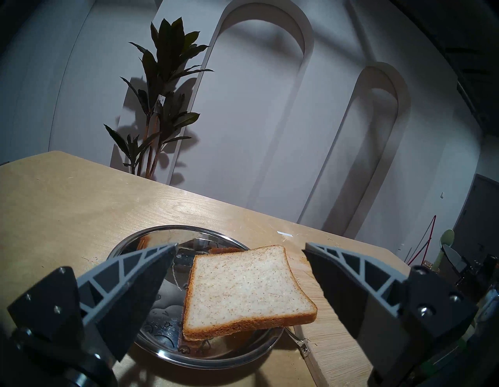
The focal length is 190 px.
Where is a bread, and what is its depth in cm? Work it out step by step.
Position in the image: (246, 290)
Opposite edges: (185, 300), (297, 282)
Size in the image = sqrt((297 - 185)^2 + (300 - 282)^2) = 113 px
Actual size: about 12.4 cm
Depth = focal length * actual size / size in the image = 190 * 12.4 / 113 = 20.8 cm
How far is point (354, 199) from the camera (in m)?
2.140
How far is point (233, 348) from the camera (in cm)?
16.4
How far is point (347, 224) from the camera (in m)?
2.230
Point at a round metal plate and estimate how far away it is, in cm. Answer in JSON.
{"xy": [165, 343], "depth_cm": 14.8}
